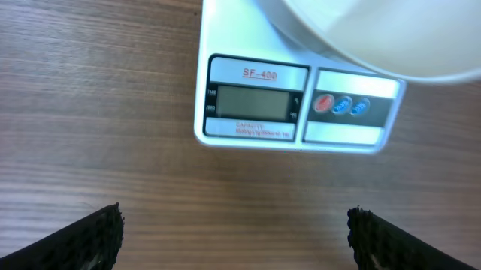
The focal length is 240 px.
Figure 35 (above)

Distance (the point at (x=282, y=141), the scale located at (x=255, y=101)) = 3.7 cm
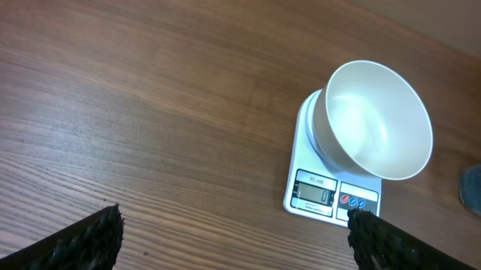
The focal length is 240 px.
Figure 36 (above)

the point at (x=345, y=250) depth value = 35.4 cm
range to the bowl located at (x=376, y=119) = 39.0 cm
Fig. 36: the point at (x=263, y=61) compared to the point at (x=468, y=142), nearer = the point at (x=263, y=61)
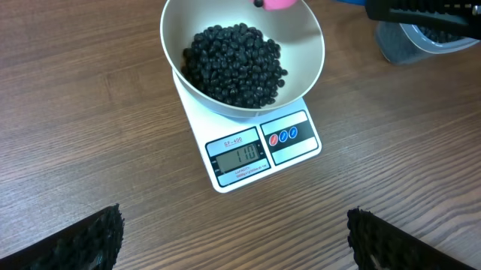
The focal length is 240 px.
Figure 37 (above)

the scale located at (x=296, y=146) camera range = 31.3 cm
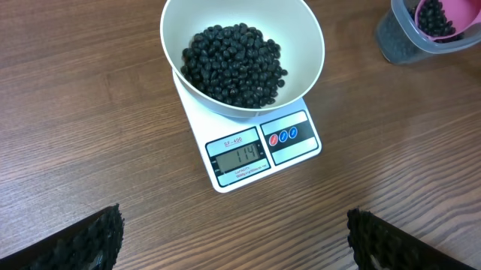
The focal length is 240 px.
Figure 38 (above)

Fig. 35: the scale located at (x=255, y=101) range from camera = 16.6 cm
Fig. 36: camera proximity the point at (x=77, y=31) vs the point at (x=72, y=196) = the point at (x=72, y=196)
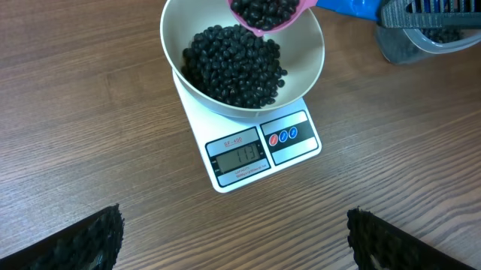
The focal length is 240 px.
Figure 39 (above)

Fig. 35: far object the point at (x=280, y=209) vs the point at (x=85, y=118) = the point at (x=280, y=209)
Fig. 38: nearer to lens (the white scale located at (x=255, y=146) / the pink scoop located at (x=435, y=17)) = the white scale
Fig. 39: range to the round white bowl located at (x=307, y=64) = 27.4 cm
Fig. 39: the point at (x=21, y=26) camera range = 30.5 cm
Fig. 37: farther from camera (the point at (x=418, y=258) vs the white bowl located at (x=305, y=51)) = the white bowl located at (x=305, y=51)
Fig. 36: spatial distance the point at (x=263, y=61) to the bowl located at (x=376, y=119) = 20.8 cm
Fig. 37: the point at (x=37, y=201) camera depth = 25.7 cm
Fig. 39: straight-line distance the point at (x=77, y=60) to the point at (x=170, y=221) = 23.4 cm
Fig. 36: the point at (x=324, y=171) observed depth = 35.8 cm
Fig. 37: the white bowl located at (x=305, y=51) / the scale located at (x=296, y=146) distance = 11.5 cm
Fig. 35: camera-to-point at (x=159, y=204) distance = 19.2 cm
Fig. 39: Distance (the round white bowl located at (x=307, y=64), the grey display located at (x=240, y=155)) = 13.2 cm
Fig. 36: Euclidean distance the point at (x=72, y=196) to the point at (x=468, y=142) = 69.9 cm
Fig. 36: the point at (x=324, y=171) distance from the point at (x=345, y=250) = 11.8 cm
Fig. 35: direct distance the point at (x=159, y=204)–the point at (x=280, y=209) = 10.1 cm
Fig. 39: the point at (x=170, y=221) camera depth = 27.7 cm
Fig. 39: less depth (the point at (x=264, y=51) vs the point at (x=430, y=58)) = the point at (x=264, y=51)
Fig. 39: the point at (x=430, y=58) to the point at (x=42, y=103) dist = 60.1 cm
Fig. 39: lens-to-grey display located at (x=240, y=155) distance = 29.3 cm
